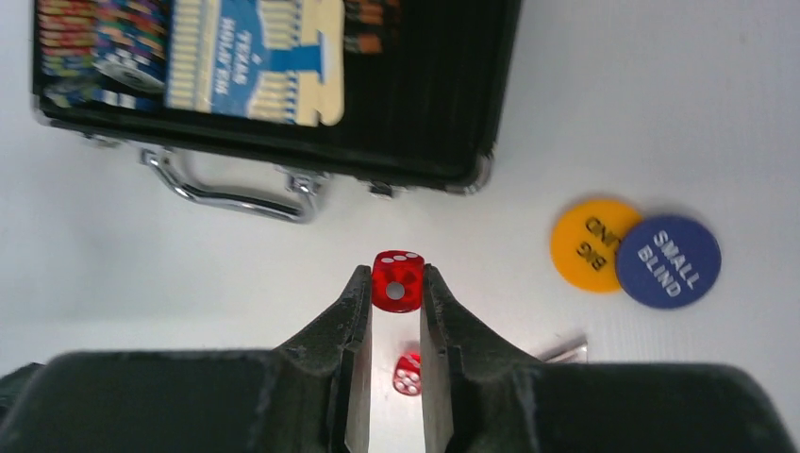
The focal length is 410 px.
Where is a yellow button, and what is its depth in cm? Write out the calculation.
Pixel: (592, 226)
Endpoints: (578, 286), (606, 199)
Apparent size = √((606 − 578)² + (286 − 199)²) = 91 px
Actual size ≈ 4.7 cm
Distance = focal length × actual size ÷ apparent size = 410 × 4.7 ÷ 91 = 21.2 cm
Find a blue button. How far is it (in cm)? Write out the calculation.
Pixel: (668, 255)
Endpoints: (668, 215), (668, 308)
Apparent size = 308 − 215 = 93 px
Actual size ≈ 4.6 cm
Distance = focal length × actual size ÷ apparent size = 410 × 4.6 ÷ 93 = 20.3 cm
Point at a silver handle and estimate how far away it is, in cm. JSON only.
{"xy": [304, 181], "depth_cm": 21.6}
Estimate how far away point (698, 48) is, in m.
0.189
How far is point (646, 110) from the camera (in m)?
0.198
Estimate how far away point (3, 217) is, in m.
0.328
